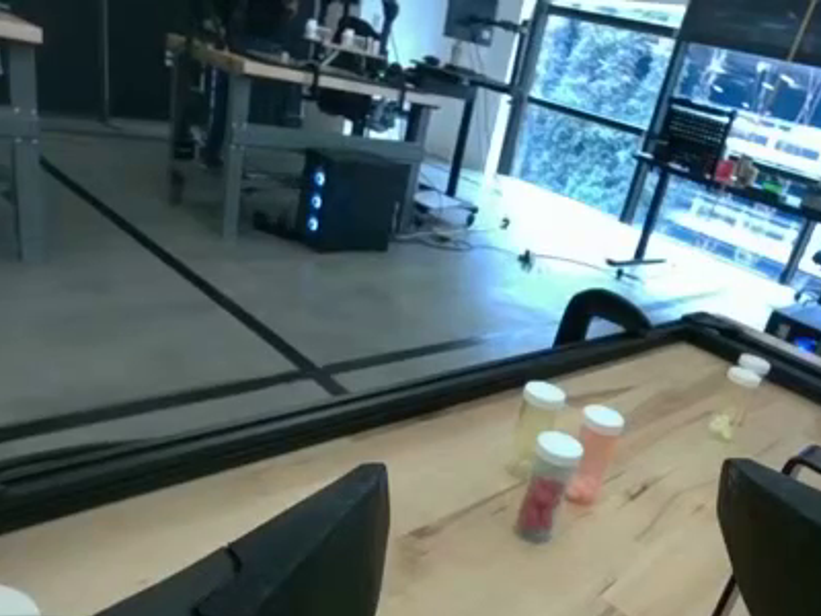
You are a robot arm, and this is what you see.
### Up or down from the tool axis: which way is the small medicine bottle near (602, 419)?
down

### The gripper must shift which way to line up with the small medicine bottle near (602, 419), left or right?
right

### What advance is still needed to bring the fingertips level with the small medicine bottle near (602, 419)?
roughly 28.0 centimetres

